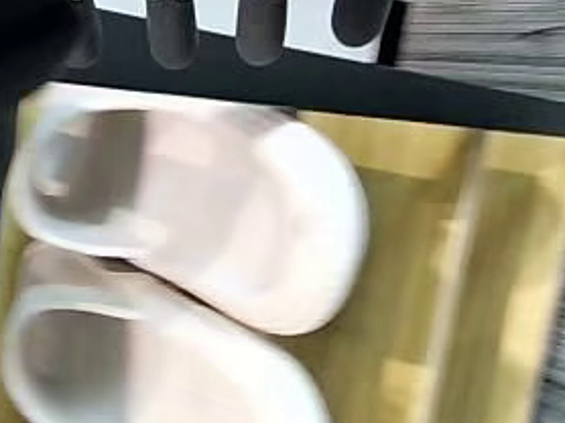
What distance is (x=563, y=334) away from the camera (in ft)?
2.019

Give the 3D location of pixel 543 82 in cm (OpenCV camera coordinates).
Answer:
(21.7, -11.2, 61.4)

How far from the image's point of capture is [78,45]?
2.46 inches

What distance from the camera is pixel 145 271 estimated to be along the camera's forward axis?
0.272 m

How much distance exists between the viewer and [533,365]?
0.591 m

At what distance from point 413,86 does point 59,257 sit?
0.646 ft

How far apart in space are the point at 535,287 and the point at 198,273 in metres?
0.394

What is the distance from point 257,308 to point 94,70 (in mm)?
110

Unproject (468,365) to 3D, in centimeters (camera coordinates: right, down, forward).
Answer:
(14.3, 12.2, 56.9)

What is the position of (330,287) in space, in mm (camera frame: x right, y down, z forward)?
(16, 28, 248)

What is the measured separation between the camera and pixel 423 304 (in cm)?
45.0

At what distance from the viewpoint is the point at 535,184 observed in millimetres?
577

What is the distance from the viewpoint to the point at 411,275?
1.476 ft

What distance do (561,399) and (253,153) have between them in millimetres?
471

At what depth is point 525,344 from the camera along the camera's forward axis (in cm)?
58.4

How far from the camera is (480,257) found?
0.554 metres
